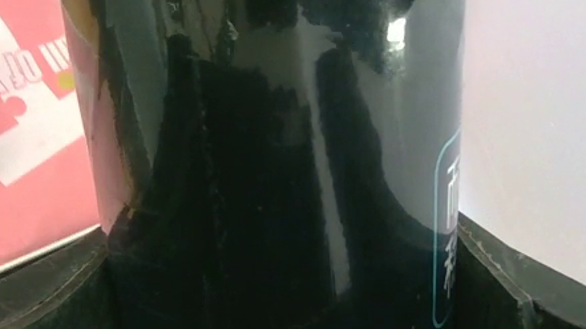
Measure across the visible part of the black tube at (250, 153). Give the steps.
Actual span ≈ 5.5 cm
Endpoints: (92, 153), (457, 153)
Span in pixels = 457 - 92 = 365 px
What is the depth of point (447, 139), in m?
0.09
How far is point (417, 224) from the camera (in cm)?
8.5
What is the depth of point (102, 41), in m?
0.07
